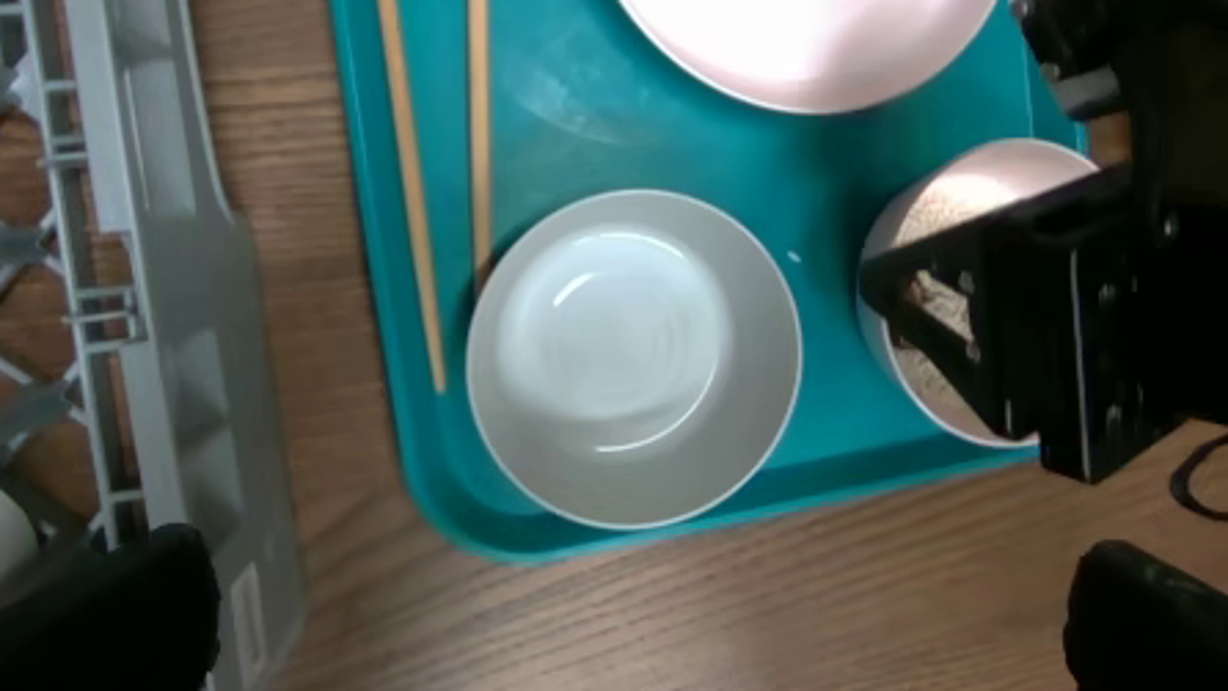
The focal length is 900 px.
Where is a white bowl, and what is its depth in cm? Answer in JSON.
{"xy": [634, 345], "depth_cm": 35.7}
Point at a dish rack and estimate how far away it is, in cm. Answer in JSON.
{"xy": [12, 243], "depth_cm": 28.2}
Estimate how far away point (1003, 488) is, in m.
0.405
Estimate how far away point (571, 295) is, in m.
0.349
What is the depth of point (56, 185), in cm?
29.9
